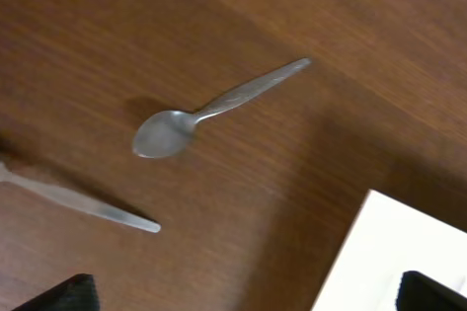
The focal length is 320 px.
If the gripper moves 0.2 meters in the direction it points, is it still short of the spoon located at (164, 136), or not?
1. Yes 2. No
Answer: 2.
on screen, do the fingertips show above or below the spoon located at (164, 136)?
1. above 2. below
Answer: 2.
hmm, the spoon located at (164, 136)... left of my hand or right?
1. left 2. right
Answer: 1.
